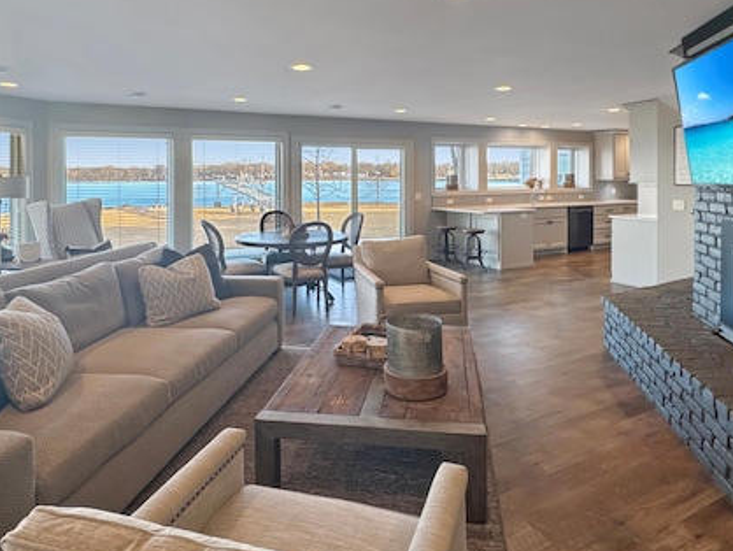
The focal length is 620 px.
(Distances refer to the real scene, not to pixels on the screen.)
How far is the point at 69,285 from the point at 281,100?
4.34 meters

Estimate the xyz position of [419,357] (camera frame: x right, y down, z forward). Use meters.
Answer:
(0.22, 0.34, 2.53)

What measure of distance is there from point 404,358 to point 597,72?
13.1 feet

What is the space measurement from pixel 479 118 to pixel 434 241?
82.3 inches

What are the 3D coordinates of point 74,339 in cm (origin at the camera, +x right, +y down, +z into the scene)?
(-148, 33, 311)

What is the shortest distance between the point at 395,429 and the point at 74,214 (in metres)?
5.04

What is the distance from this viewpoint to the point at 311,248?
6.27 m

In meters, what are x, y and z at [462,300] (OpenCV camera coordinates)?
(0.71, 0.19, 4.62)

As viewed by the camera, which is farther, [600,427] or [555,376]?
[555,376]

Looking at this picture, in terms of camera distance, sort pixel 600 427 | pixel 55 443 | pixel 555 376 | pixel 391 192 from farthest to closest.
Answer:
pixel 391 192, pixel 555 376, pixel 600 427, pixel 55 443

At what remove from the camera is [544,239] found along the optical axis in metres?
10.4

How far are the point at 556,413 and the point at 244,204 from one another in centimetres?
602

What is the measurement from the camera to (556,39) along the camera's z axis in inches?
165

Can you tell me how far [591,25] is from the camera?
3.85 meters

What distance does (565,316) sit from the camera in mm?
5940

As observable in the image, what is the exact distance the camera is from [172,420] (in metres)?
2.78

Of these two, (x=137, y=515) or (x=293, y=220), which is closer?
(x=137, y=515)

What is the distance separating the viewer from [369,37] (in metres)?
4.12

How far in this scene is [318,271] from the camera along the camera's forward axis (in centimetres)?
627

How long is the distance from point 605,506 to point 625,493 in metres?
0.16

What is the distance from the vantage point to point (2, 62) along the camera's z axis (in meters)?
4.86

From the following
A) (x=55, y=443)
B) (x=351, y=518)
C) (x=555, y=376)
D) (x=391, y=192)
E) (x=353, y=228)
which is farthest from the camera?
(x=391, y=192)

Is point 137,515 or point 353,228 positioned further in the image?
point 353,228
